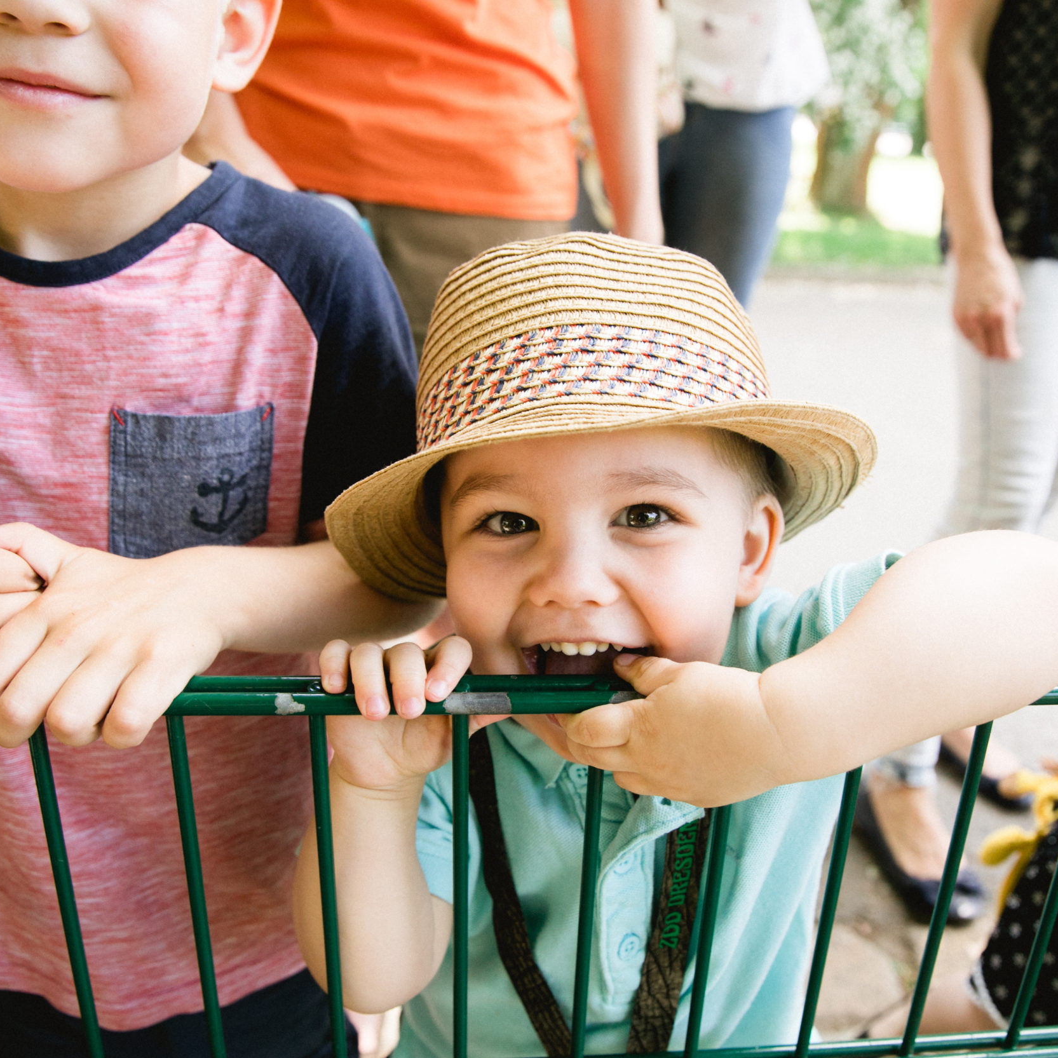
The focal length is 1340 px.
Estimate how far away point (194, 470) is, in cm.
84.3
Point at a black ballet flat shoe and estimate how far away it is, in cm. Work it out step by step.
Location: (912, 885)
Edge pixels: (854, 823), (973, 921)
Apparent size = sqrt((973 - 854)**2 + (921 - 823)**2) = 154 px
True size ~ 16.7 cm
Distance from the camera = focal length * true size / apparent size = 1340 * 16.7 / 154 = 145.3 cm
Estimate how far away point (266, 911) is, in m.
0.952
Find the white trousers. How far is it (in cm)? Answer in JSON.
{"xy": [1023, 417], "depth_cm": 143.6}
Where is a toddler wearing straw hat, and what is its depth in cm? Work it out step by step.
Location: (671, 599)
Edge pixels: (535, 1054), (717, 274)
Apparent size = sqrt((717 - 535)**2 + (1054 - 274)**2) = 801 px
True size ~ 46.6 cm
Distance from the camera = focal length * true size / apparent size = 1340 * 46.6 / 801 = 78.0 cm
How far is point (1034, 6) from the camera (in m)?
1.343
